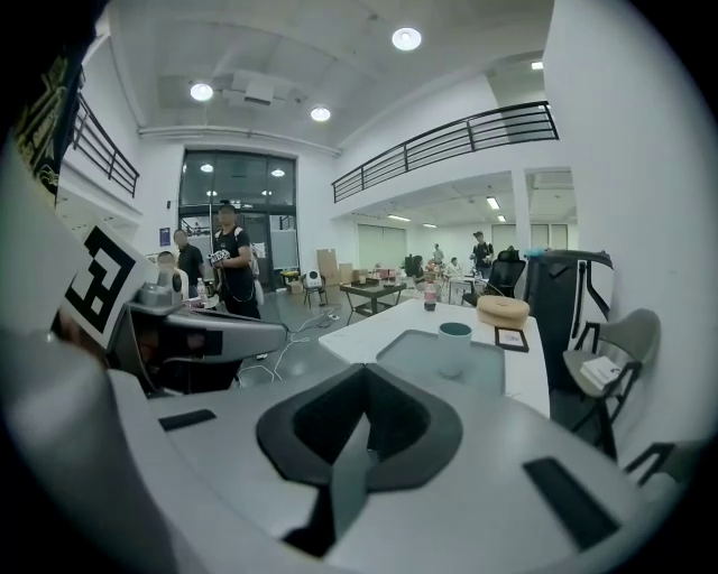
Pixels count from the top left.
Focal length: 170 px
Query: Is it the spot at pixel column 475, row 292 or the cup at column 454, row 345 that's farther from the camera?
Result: spot at pixel column 475, row 292
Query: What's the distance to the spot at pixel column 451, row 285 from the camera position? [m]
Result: 3.05
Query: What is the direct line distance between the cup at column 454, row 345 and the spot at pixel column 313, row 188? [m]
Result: 6.25
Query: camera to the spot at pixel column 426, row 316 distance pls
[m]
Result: 0.78
